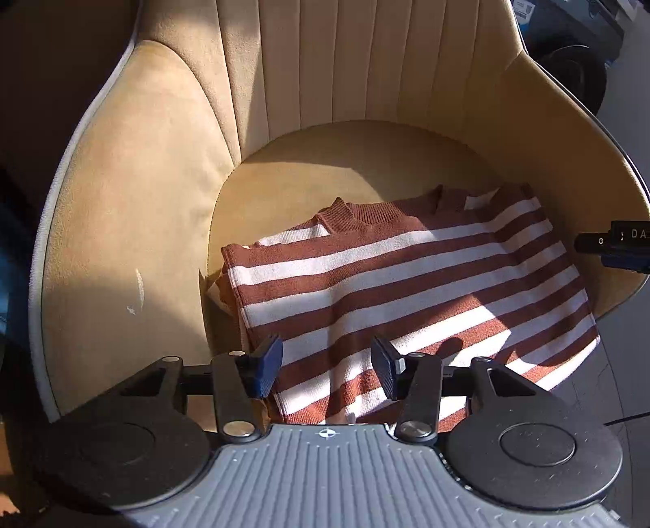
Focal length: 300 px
(1) From where this photo was taken, how far away is the spot at (577, 279)?
A) 25 centimeters
B) 13 centimeters
C) 49 centimeters
Solution: A
(2) Next, the distance between the spot at (328, 81) and the spot at (300, 39).
A) 2 centimeters
B) 7 centimeters
C) 11 centimeters
D) 4 centimeters
Solution: B
(3) Camera distance of the spot at (376, 21)?
A) 26 centimeters
B) 36 centimeters
Solution: A
